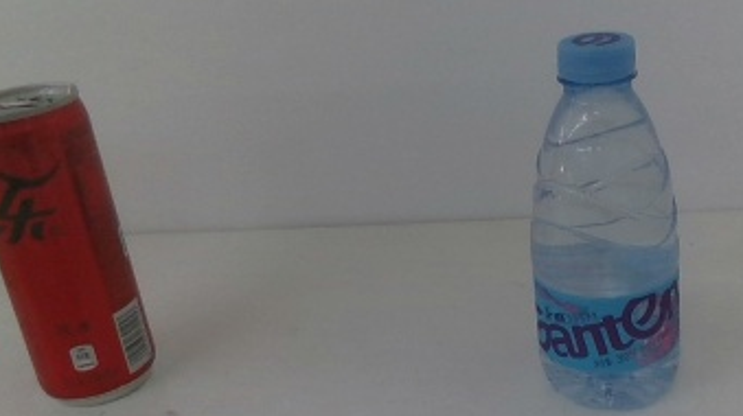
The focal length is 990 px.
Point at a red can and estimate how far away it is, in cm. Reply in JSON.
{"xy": [27, 145], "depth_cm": 42.3}
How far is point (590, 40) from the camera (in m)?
0.394
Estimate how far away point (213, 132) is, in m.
0.660
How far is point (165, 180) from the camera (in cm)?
68.1
